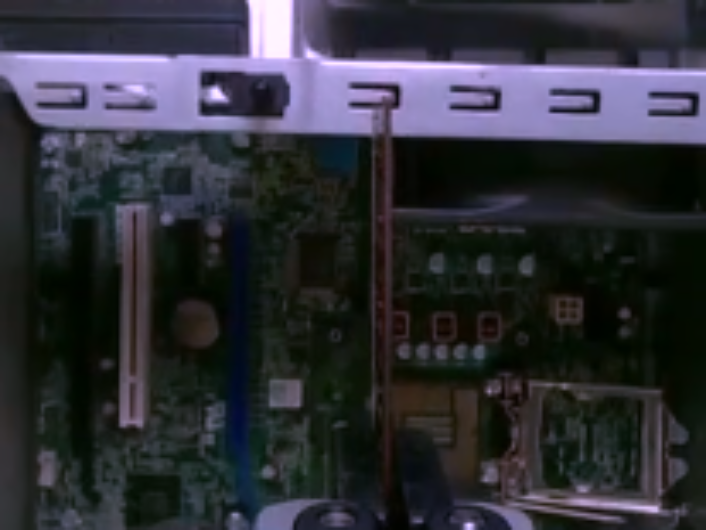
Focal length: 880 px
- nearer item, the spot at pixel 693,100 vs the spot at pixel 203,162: the spot at pixel 693,100
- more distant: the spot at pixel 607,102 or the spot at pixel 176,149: the spot at pixel 176,149
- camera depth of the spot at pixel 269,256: 35.2 cm
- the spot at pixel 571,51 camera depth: 36.1 cm
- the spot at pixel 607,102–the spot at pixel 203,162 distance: 19.2 cm
